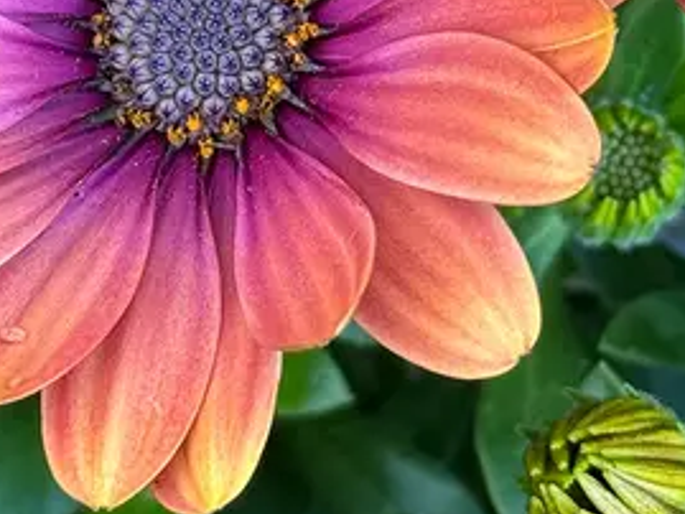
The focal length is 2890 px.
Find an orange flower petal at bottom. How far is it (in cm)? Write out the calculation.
Pixel: (143, 365)
Opposite edges: (85, 505), (204, 197)
Apparent span = √((204 − 85)² + (505 − 197)²) = 330 px
Real span ≈ 2.0 cm
Distance = focal length × real span ÷ apparent span = 2890 × 2.0 ÷ 330 = 17.5 cm
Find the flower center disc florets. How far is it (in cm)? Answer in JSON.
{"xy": [202, 34], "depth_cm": 19.6}
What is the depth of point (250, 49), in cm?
19.5
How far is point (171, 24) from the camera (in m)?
0.196
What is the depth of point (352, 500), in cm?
22.6
